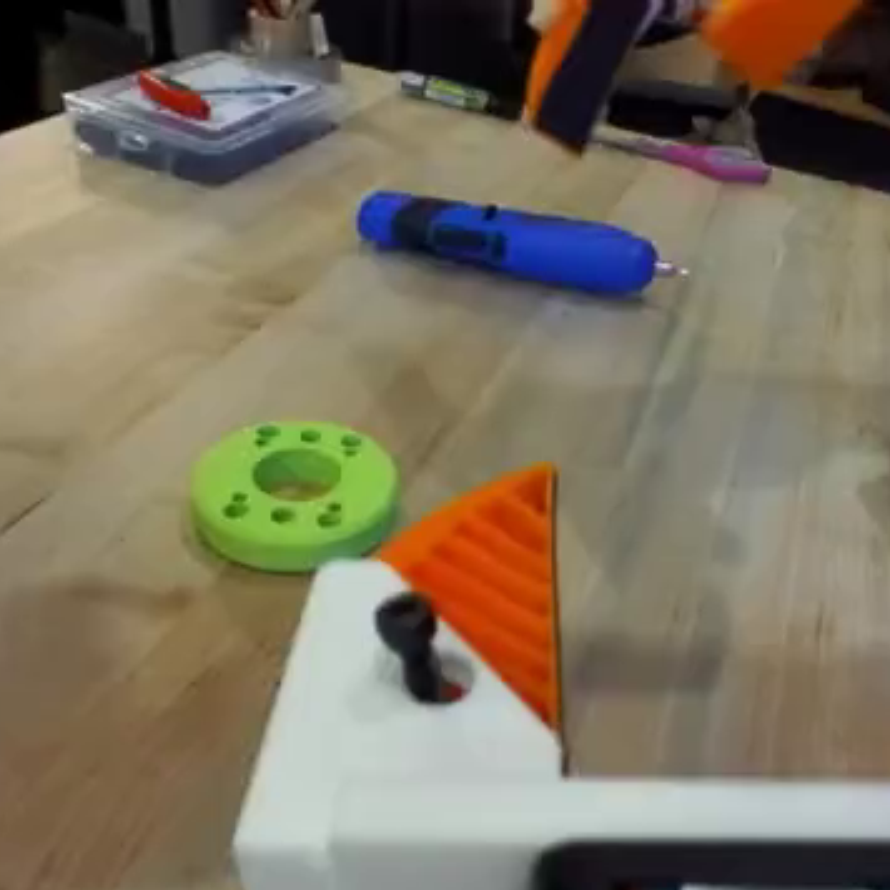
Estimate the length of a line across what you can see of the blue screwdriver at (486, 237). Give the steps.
Real size: about 23.6 cm
Opposite edges: (360, 214), (683, 273)
Size in the image = sqrt((683 - 360)^2 + (273 - 214)^2) = 328 px
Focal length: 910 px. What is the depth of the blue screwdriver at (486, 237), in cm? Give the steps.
Depth = focal length * real size / size in the image = 910 * 23.6 / 328 = 65.5 cm
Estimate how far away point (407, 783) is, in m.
0.117
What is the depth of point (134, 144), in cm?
68.3
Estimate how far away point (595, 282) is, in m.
0.616
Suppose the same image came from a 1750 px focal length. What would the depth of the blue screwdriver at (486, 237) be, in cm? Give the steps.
Depth = focal length * real size / size in the image = 1750 * 23.6 / 328 = 125.9 cm
